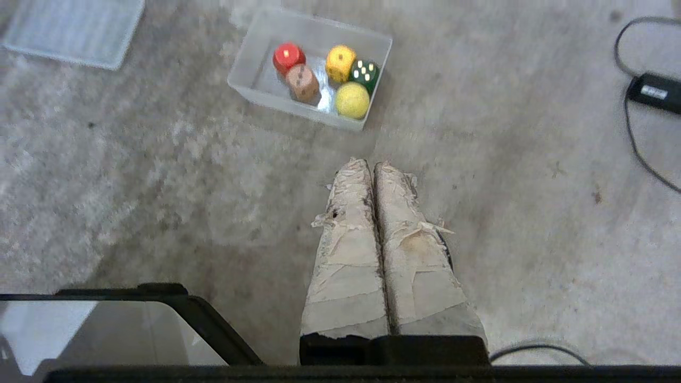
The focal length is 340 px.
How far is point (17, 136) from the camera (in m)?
0.699
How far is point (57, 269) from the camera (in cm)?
64.0
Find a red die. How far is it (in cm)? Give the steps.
Pixel: (289, 56)
Opposite edges: (274, 65), (300, 49)
Apparent size = √((300 − 274)² + (65 − 49)²) = 31 px
Real size ≈ 6.0 cm
Distance from the camera = focal length × real size / apparent size = 340 × 6.0 / 31 = 65.8 cm
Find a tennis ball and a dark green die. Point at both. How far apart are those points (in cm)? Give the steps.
Tennis ball: at (351, 93), depth ≈ 61.3 cm
Dark green die: at (365, 68), depth ≈ 63.1 cm
Offset in the image plane ≈ 5.9 cm
Depth offset = 63.1 − 61.3 = 1.8 cm
Total distance = √(offset in the image plane² + depth offset²) = √(5.9² + 1.8²) = 6.2 cm
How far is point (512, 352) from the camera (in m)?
0.572
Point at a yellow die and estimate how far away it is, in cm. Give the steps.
Pixel: (341, 56)
Opposite edges: (333, 80), (345, 45)
Apparent size = √((345 − 333)² + (80 − 45)²) = 37 px
Real size ≈ 6.7 cm
Distance from the camera = focal length × real size / apparent size = 340 × 6.7 / 37 = 61.6 cm
